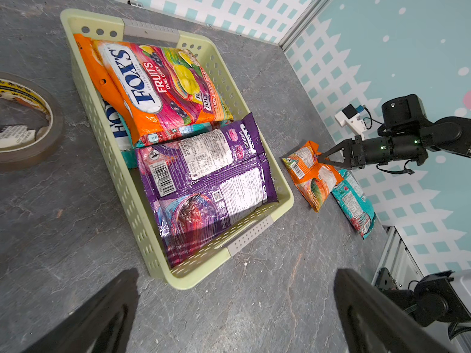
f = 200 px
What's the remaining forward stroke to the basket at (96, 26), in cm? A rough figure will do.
22 centimetres from the fingertips.
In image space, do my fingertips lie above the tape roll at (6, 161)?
No.
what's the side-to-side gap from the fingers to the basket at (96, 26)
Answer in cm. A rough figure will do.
Just about 16 centimetres to the left.
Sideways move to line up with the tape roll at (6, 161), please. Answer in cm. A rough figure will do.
About 21 centimetres to the left.
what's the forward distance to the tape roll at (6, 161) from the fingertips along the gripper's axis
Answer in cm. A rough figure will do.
Approx. 11 centimetres.
